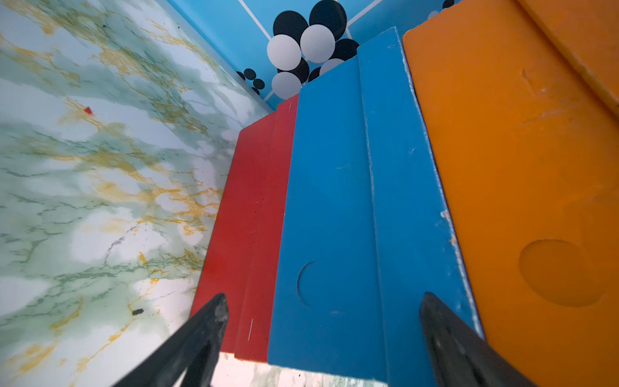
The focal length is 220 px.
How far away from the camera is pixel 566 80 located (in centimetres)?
11.8

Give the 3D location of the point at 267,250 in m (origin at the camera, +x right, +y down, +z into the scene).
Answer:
(-0.046, 0.056, 0.189)

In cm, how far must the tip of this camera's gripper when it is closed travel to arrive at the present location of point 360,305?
4.2

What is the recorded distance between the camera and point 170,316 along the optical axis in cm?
19.8

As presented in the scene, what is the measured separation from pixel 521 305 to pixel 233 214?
23.9cm

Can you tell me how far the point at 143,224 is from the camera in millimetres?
197

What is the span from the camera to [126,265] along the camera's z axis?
0.181 m

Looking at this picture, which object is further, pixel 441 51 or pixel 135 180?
pixel 135 180

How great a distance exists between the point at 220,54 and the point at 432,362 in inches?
16.98

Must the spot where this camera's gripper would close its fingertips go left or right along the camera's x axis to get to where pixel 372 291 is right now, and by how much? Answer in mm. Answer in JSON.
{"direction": "right", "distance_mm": 30}

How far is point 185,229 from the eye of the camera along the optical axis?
0.228m

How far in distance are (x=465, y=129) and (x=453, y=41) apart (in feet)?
0.268

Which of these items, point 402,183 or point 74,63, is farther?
point 74,63

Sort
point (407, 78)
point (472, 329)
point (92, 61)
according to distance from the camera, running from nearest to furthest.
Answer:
point (472, 329) → point (407, 78) → point (92, 61)

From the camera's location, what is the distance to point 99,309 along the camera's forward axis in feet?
0.529

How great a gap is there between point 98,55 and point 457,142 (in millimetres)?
309

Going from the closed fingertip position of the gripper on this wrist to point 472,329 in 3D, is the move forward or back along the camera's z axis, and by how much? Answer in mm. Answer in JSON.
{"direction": "back", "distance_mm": 24}

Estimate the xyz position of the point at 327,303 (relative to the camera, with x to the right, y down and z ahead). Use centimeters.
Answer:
(0.5, 7.2, 13.6)

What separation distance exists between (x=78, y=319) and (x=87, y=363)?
0.029 meters

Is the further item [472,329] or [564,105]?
[564,105]

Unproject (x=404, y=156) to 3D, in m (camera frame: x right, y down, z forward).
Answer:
(0.057, -0.016, 0.145)

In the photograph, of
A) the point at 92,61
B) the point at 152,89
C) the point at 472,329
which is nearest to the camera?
the point at 472,329

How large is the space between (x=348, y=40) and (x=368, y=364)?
1.230ft

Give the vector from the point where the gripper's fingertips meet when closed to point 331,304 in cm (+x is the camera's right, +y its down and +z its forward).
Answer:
(0.7, 2.1, 3.9)

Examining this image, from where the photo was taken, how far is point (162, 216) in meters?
0.212

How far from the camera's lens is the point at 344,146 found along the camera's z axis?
0.600 ft

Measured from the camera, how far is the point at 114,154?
19.1cm
